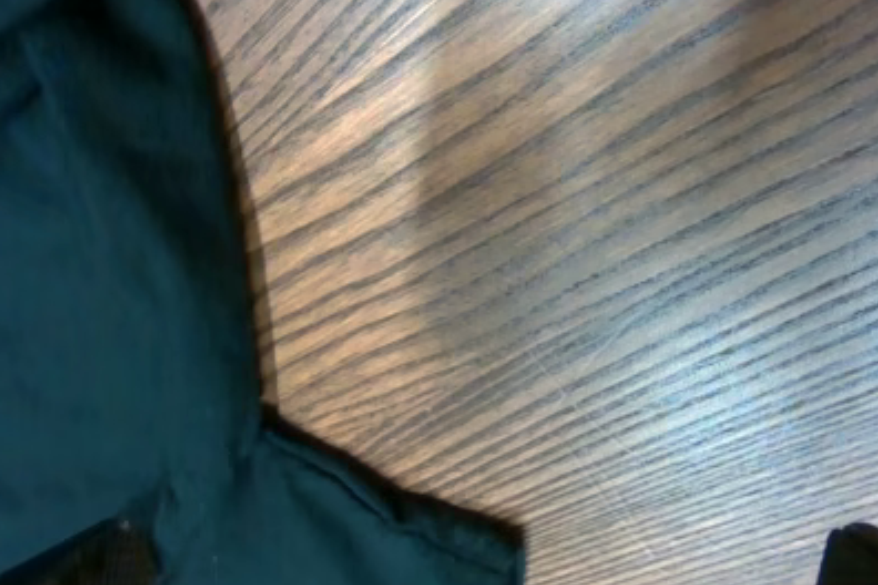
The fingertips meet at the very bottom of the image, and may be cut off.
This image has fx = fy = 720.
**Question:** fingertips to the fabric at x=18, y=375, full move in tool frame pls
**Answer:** 136mm left / 36mm down / 107mm forward

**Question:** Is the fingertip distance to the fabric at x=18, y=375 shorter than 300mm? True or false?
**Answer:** true

